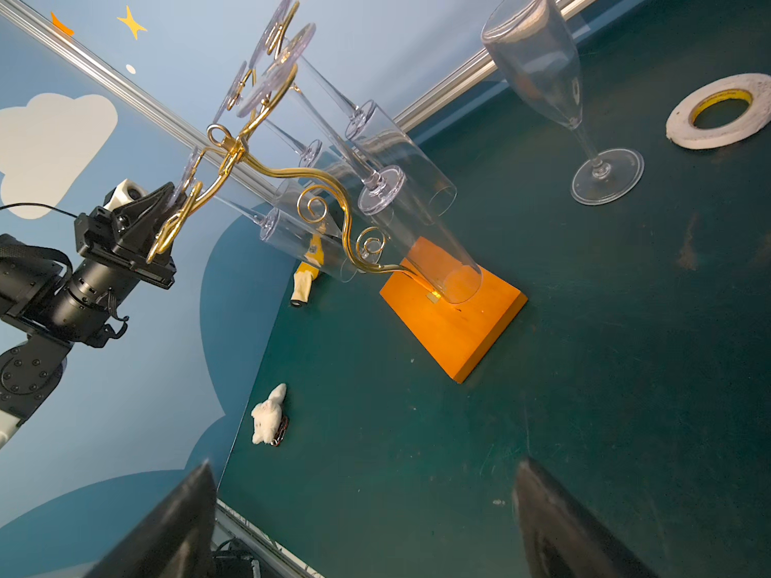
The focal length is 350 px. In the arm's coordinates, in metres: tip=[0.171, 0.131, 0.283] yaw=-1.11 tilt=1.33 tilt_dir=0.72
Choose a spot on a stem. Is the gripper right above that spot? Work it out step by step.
Stem: pixel (602, 167)
Spot straight below the gripper: (650, 563)
Offset right in the image ≈ 0.122 m, ignoring height (the point only appears left of the landing spot because of the viewpoint)
Offset up in the image ≈ 0.316 m
Image right, in the arm's axes = (cos(yaw), sin(yaw)) = (cos(-1.11), sin(-1.11)) = (0.445, -0.896)
Image up, in the arm's axes = (-sin(yaw), cos(yaw)) = (0.896, 0.445)
Move = offset right × image right + offset up × image up = 0.122 × (0.445, -0.896) + 0.316 × (0.896, 0.445) = (0.337, 0.031) m
New position = tip + move = (0.171, 0.131) + (0.337, 0.031) = (0.508, 0.162) m
Length of the move = √(0.337² + 0.031²) = 0.338 m
Lined up (within 0.02 m)? 0.338 ≥ 0.02, so no
